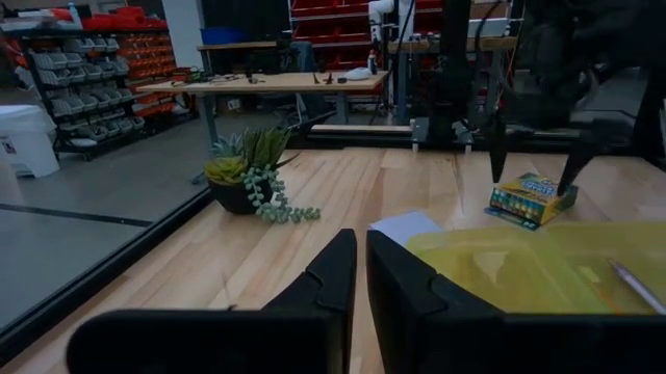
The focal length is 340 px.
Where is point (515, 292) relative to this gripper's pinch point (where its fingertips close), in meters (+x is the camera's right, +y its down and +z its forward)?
(0.164, 0.079, 0.214)

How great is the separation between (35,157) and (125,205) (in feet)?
3.997

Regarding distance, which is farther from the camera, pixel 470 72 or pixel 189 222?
pixel 470 72

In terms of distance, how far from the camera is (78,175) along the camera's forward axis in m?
2.999

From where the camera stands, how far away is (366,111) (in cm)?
336.7

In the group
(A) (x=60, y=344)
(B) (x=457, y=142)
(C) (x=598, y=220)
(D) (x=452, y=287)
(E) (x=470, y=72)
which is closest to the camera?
(D) (x=452, y=287)

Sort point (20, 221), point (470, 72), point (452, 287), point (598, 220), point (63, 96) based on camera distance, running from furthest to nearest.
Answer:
point (63, 96)
point (20, 221)
point (470, 72)
point (598, 220)
point (452, 287)

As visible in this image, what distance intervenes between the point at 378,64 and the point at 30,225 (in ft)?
8.968

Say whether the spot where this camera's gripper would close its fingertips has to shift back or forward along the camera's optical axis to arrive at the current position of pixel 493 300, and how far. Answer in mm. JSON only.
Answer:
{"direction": "forward", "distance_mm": 208}

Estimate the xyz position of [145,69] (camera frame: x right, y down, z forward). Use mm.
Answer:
(-2095, -1343, 3681)

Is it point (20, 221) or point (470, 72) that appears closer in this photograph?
point (470, 72)

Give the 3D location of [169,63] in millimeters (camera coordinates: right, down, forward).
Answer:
(-1946, -1487, 3916)

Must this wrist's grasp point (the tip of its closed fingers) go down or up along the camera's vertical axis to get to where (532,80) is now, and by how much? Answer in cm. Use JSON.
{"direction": "up", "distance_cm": 15.1}

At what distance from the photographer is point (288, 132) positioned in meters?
0.523

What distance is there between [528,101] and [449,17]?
29.9cm

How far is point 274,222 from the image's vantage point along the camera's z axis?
1.572 feet

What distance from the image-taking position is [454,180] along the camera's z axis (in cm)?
58.3

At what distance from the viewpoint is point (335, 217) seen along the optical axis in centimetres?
48.3

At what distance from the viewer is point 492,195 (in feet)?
1.586

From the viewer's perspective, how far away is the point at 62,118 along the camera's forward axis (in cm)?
307.9

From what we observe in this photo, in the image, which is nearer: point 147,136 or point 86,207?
point 86,207

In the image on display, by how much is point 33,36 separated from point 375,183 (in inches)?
145.90

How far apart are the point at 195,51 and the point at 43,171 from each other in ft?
6.295

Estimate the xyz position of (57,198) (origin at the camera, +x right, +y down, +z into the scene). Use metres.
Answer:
(-2.150, 0.064, 2.581)

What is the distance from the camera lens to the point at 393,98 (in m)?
2.973

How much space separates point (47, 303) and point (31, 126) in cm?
335.1

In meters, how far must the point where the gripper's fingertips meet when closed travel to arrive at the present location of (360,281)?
0.257
